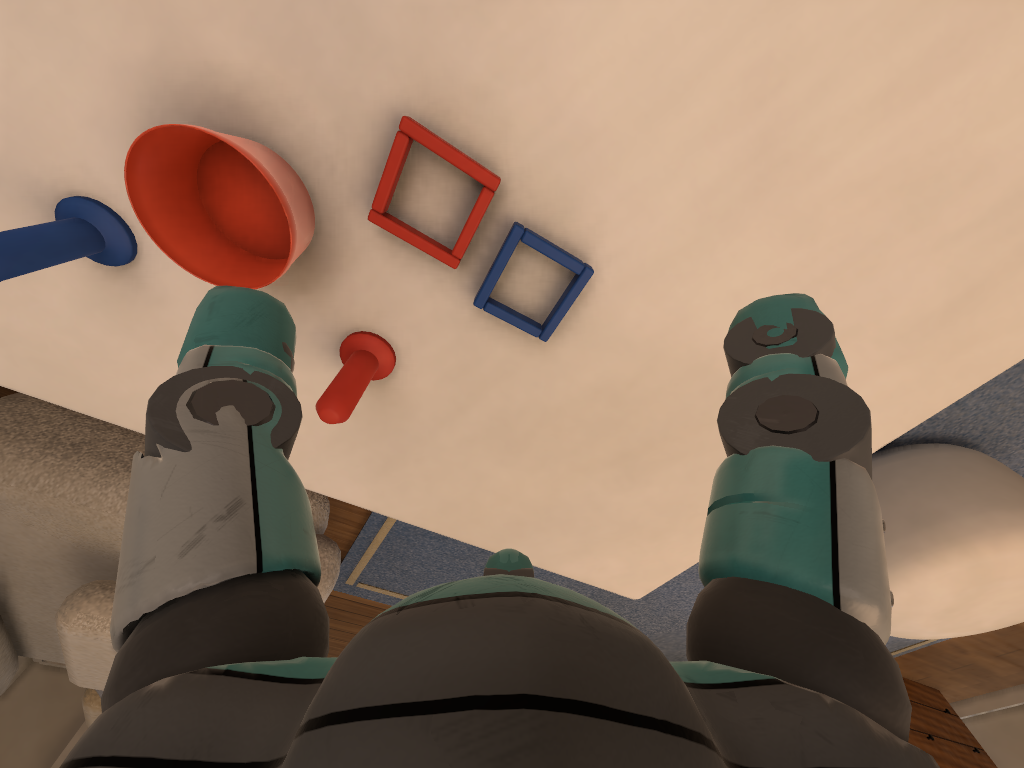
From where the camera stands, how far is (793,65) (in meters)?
0.234

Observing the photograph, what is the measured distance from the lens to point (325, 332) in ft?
1.122

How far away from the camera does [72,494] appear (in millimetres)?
984

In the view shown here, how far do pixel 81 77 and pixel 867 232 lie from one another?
56.6 cm

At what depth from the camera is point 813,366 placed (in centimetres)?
7.4

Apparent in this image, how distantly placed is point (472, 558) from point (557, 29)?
1.952 m

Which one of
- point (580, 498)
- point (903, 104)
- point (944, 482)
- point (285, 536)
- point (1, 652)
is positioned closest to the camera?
point (285, 536)

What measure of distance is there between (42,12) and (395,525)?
172.1cm

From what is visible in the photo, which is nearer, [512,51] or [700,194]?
[512,51]

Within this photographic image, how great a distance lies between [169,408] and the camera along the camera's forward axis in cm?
6.2

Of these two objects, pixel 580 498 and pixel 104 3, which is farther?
pixel 580 498

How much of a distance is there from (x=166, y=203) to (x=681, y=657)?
10.778ft

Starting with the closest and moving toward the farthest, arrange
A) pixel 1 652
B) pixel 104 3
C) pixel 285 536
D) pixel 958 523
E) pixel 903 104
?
1. pixel 285 536
2. pixel 104 3
3. pixel 903 104
4. pixel 958 523
5. pixel 1 652

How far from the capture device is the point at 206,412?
6.3 centimetres

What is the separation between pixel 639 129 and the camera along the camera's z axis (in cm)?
25.3

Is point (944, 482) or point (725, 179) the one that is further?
point (944, 482)

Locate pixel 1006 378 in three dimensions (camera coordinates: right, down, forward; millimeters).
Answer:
(1623, -18, 1212)

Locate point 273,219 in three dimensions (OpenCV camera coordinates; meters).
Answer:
(-0.184, -0.127, 0.285)

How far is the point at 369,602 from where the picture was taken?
214.6cm

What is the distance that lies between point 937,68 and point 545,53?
24.9cm

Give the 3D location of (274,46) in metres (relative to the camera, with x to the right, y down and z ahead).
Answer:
(-0.148, -0.210, 0.230)

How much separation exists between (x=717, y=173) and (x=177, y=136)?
1.177 feet

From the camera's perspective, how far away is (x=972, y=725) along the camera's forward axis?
2.930 metres
